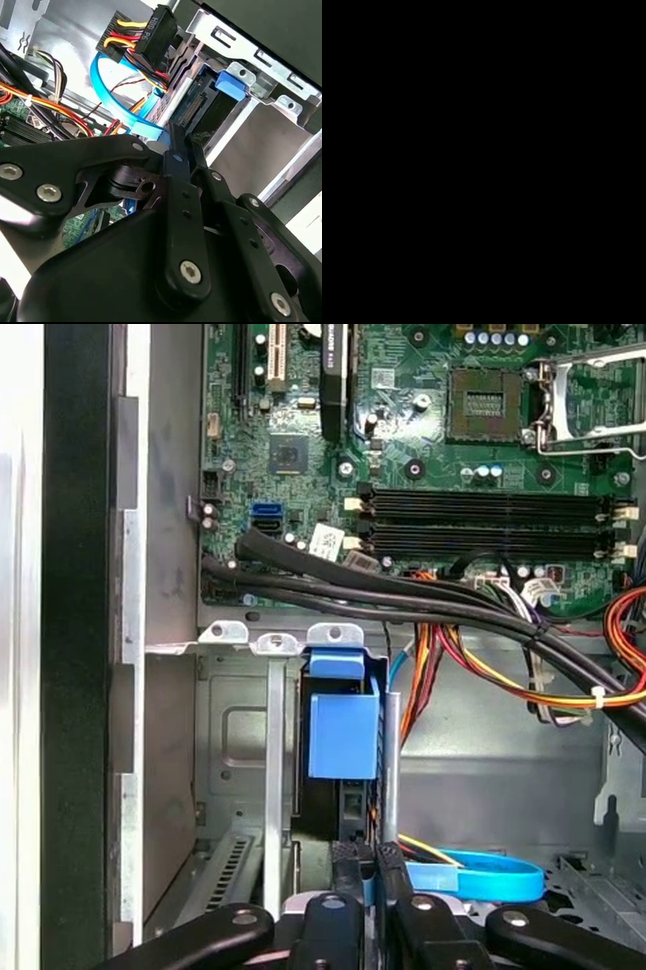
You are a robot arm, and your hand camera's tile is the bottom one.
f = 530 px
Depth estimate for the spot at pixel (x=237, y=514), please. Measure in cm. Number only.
30.3
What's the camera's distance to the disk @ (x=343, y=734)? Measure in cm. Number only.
16.1
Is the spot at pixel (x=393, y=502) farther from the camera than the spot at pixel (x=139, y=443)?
Yes
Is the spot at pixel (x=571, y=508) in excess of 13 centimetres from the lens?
Yes
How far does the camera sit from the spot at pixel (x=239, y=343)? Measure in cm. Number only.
29.8
